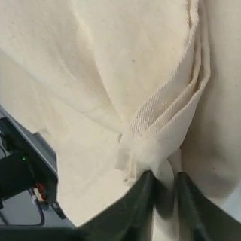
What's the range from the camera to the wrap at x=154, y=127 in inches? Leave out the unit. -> 5
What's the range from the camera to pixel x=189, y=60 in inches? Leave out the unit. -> 5
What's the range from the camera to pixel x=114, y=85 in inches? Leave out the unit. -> 7
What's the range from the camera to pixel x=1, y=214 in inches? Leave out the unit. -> 35
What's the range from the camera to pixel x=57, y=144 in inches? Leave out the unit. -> 11
